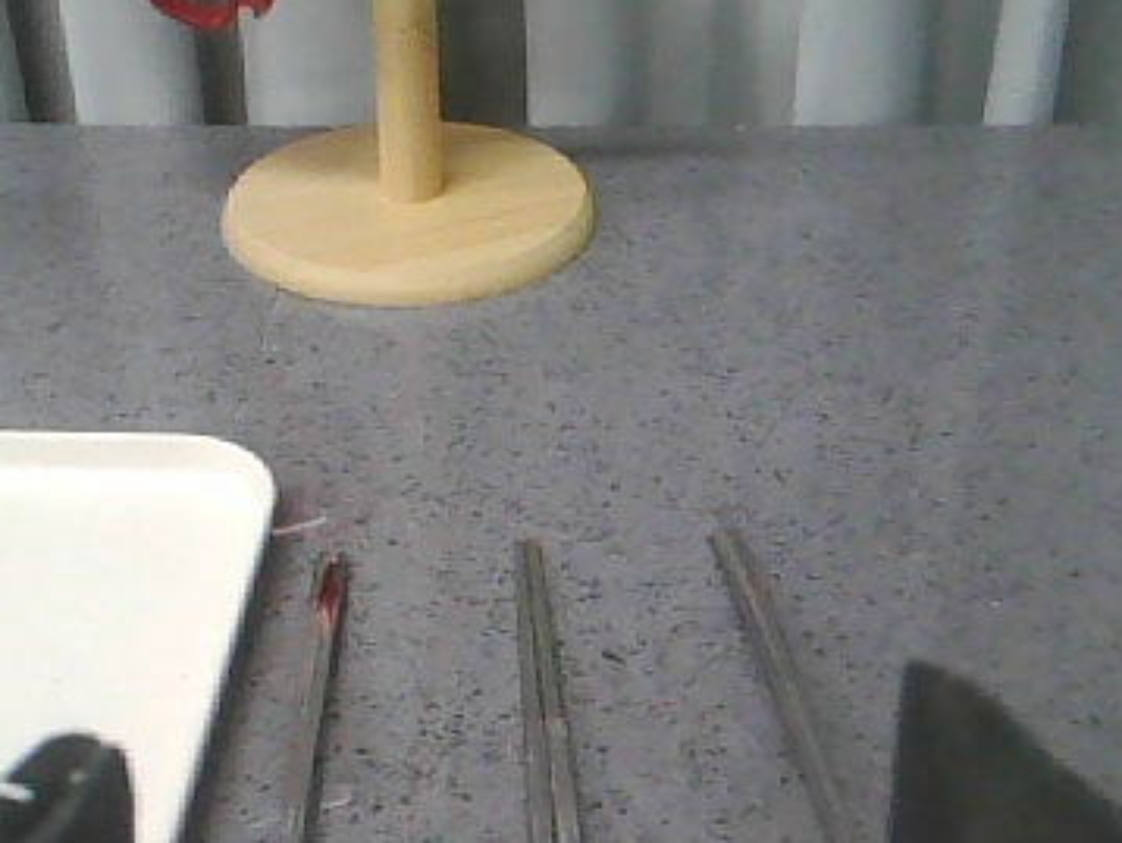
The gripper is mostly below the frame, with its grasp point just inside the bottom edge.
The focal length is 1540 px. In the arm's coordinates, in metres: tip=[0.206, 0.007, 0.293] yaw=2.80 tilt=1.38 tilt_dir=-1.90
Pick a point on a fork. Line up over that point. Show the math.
Fork: pixel (305, 778)
Spot straight below the gripper: below the image
Error right in the image ≈ -0.063 m
Error up in the image ≈ 0.186 m
Image right, in the arm's axes = (cos(yaw), sin(yaw)) = (cos(2.80), sin(2.80)) = (-0.942, 0.335)
Image up, in the arm's axes = (-sin(yaw), cos(yaw)) = (-0.335, -0.942)
Move = error right × image right + error up × image up = -0.063 × (-0.942, 0.335) + 0.186 × (-0.335, -0.942) = (-0.003, -0.196) m
Target = tip + move = (0.206, 0.007) + (-0.003, -0.196) = (0.203, -0.189) m
Distance to move = √((-0.003)² + (-0.196)²) = 0.196 m
Lined up before moving (within 0.02 m)? 0.196 ≥ 0.02, so no
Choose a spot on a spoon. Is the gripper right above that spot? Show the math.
Spoon: pixel (791, 712)
Spot straight below the gripper: below the image
Error right in the image ≈ 0.056 m
Error up in the image ≈ 0.206 m
Image right, in the arm's axes = (cos(yaw), sin(yaw)) = (cos(2.80), sin(2.80)) = (-0.942, 0.335)
Image up, in the arm's axes = (-sin(yaw), cos(yaw)) = (-0.335, -0.942)
Move = error right × image right + error up × image up = 0.056 × (-0.942, 0.335) + 0.206 × (-0.335, -0.942) = (-0.122, -0.175) m
Target = tip + move = (0.206, 0.007) + (-0.122, -0.175) = (0.084, -0.168) m
Distance to move = √((-0.122)² + (-0.175)²) = 0.213 m
Lined up (within 0.02 m)? 0.213 ≥ 0.02, so no
